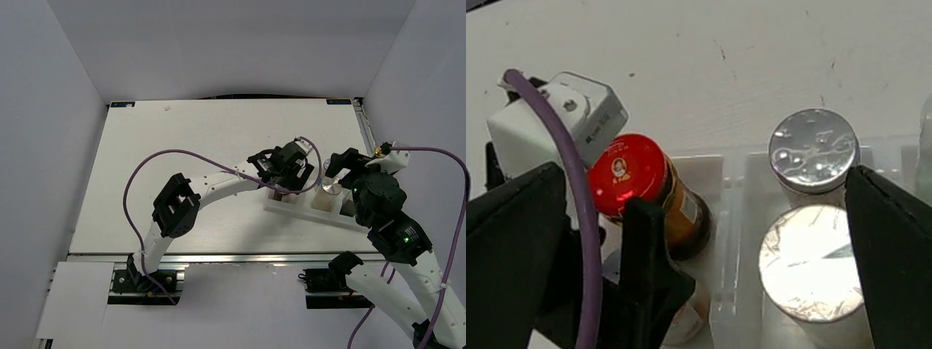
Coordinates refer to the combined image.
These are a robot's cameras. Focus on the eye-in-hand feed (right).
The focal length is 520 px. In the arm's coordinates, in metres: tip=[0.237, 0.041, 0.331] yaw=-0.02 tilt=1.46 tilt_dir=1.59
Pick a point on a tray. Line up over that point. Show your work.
Tray: pixel (741, 178)
Spot straight below the gripper: (802, 307)
Error right in the image ≈ -0.053 m
Error up in the image ≈ 0.119 m
Image right, in the arm's axes = (cos(yaw), sin(yaw)) = (cos(-0.02), sin(-0.02)) = (1.000, -0.020)
Image up, in the arm's axes = (-sin(yaw), cos(yaw)) = (0.020, 1.000)
Move = error right * image right + error up * image up = -0.053 * (1.000, -0.020) + 0.119 * (0.020, 1.000) = (-0.051, 0.120) m
Target = tip + move = (0.237, 0.041) + (-0.051, 0.120) = (0.186, 0.161) m
Length of the move = sqrt((-0.051)^2 + 0.120^2) = 0.130 m
Lined up already (within 0.02 m)? 0.130 >= 0.02, so no
